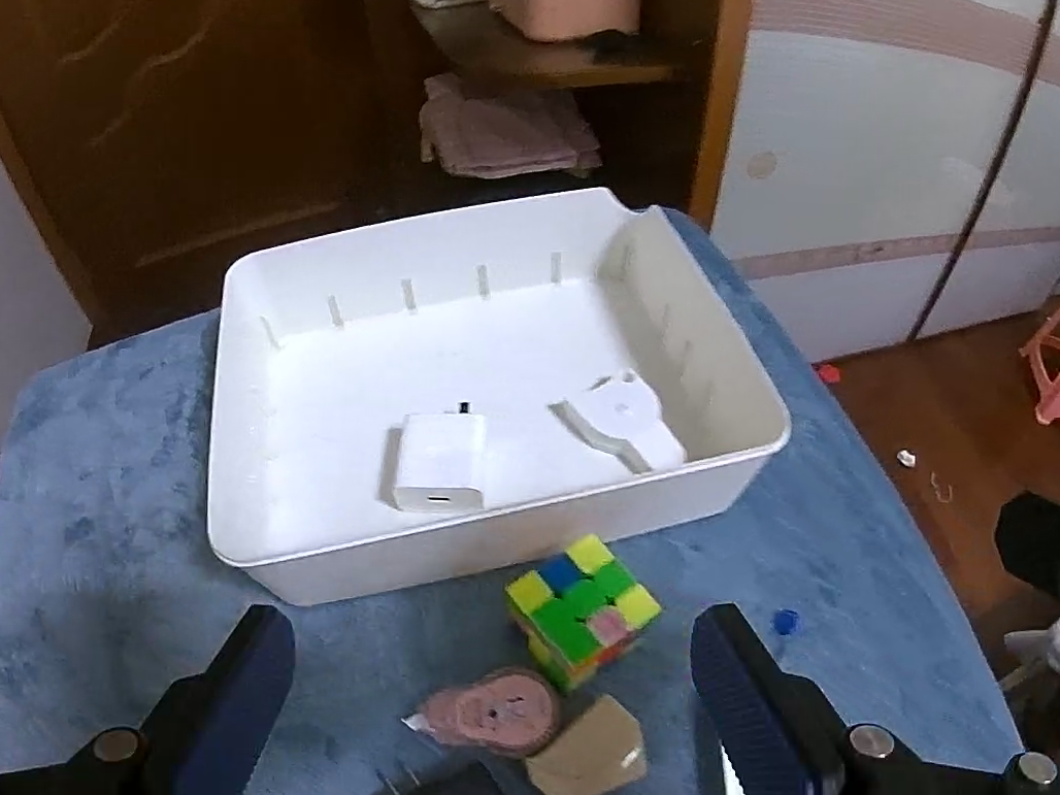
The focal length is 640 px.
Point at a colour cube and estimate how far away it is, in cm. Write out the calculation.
Position in the image: (581, 620)
Edges: (543, 562), (615, 655)
Size in pixels = √((615 − 543)² + (655 − 562)²) = 118 px
True size ≈ 5.8 cm
Distance from the camera = focal length × true size / size in pixels = 640 × 5.8 / 118 = 31.5 cm
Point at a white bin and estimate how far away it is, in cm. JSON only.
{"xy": [383, 573], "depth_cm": 33.0}
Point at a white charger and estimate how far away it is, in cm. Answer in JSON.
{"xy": [441, 462], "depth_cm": 37.4}
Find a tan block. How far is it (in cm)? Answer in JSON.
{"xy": [589, 754], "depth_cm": 28.1}
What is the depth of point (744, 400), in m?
0.35
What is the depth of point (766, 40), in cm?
63.2
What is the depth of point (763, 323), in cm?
46.4
